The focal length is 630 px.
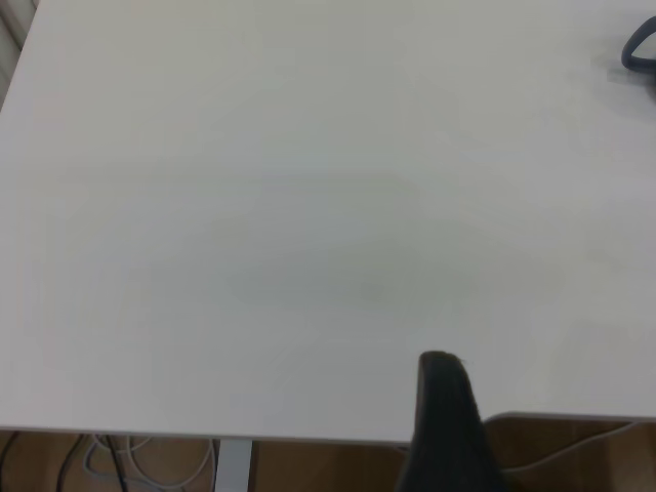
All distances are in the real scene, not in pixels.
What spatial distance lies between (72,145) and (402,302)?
324 mm

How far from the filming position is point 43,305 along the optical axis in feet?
1.62

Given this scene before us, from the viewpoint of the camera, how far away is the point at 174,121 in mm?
571

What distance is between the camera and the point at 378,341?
0.48 metres

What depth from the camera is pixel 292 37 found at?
2.013ft

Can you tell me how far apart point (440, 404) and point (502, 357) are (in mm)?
387

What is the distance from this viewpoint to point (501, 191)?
1.752ft

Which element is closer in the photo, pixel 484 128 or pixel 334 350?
pixel 334 350

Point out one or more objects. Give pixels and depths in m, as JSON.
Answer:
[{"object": "pale support leg", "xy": [233, 467], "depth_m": 1.231}]

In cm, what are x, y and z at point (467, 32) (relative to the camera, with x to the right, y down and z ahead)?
(12.9, -21.5, 61.3)

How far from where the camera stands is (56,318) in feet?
1.61

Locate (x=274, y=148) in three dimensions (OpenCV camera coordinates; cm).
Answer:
(-5.4, -9.4, 55.7)

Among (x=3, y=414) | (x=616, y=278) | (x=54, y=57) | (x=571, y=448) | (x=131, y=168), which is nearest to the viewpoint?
(x=3, y=414)

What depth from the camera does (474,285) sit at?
0.50 m

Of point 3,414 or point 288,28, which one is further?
point 288,28

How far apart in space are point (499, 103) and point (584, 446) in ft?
3.02

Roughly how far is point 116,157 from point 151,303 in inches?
5.77

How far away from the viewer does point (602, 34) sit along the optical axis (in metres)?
0.61
